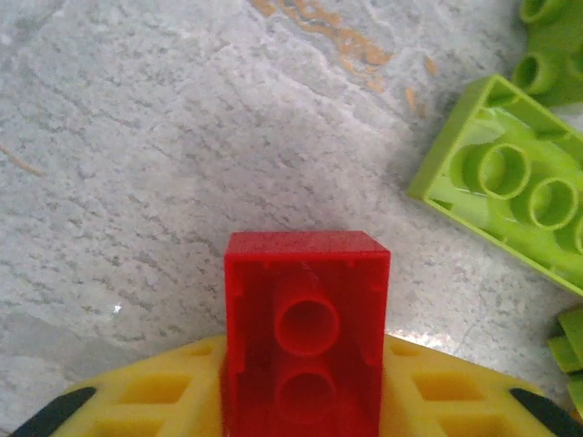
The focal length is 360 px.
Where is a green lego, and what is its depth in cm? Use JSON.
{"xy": [501, 170], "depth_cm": 8.8}
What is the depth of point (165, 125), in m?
0.082
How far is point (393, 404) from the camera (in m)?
0.064
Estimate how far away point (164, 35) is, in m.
0.079
